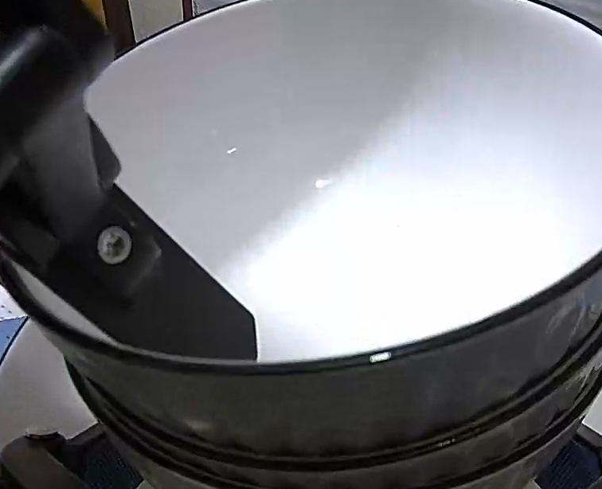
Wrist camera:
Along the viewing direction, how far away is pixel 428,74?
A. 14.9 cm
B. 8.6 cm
A
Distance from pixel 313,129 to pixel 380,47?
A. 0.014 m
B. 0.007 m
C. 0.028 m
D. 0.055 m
C
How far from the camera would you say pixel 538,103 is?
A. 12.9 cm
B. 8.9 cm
A
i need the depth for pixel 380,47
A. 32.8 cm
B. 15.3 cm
B
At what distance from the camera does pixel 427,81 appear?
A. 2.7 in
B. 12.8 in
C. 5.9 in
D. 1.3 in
C
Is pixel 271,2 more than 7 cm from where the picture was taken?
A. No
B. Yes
B
